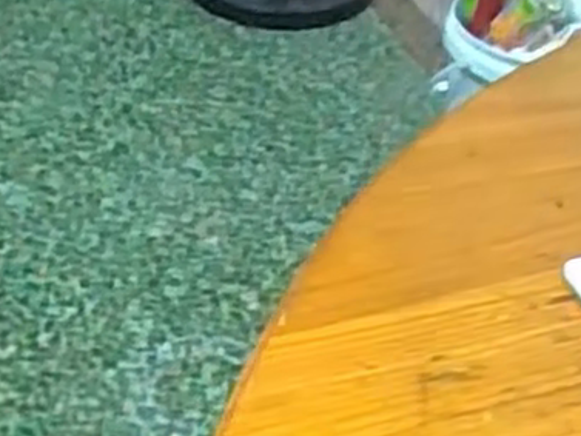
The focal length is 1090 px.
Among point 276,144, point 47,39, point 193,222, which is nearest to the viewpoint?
point 193,222

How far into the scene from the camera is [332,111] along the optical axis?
199.6 cm

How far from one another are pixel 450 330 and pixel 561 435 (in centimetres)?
7.1

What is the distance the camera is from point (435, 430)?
1.518ft

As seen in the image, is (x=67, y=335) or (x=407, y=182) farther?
(x=67, y=335)

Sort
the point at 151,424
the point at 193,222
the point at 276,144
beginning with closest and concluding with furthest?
the point at 151,424 < the point at 193,222 < the point at 276,144

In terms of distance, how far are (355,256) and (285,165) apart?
4.470 ft

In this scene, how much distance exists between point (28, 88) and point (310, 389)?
1678mm

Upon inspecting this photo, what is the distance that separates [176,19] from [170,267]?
0.789 m

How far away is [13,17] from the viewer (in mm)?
2296

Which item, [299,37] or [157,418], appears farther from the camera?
[299,37]

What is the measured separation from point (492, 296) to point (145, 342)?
3.503 feet

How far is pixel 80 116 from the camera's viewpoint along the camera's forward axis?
197.6 centimetres

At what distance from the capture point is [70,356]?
1.530 m

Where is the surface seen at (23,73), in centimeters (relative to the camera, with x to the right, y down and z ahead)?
(-50.8, -27.7, 210.0)

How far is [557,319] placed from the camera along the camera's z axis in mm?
516

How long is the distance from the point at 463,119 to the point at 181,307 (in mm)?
998

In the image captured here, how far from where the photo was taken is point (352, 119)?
1.965m

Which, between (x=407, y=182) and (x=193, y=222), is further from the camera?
(x=193, y=222)

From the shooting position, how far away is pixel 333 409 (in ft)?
1.544

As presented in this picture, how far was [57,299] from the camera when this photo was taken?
1.607 meters

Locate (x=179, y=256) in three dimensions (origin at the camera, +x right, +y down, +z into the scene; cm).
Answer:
(-16.9, 5.8, 168.5)

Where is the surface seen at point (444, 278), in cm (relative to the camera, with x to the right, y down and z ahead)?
(7.6, 3.0, 54.0)
